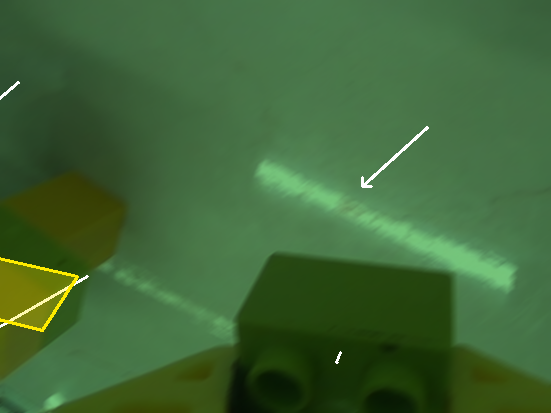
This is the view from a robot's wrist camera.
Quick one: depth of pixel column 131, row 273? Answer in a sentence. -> The camera is 25.7 centimeters from pixel column 131, row 273.
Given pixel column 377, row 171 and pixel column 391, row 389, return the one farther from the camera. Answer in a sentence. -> Pixel column 377, row 171 is the more distant one.
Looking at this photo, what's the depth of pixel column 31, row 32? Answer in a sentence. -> That's 22.5 centimeters.
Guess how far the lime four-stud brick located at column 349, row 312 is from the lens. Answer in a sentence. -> That's 7.7 centimeters.
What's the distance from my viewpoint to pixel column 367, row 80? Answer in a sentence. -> It's about 16.9 centimeters away.
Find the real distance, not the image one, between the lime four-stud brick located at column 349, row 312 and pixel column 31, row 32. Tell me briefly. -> Around 20.5 centimeters.
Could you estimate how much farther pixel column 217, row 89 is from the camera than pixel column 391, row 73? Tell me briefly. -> Around 3.1 centimeters deeper.
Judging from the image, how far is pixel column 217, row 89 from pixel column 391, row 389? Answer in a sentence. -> That's roughly 14.7 centimeters.
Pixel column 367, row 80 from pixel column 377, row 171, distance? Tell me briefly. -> 3.2 centimeters or so.
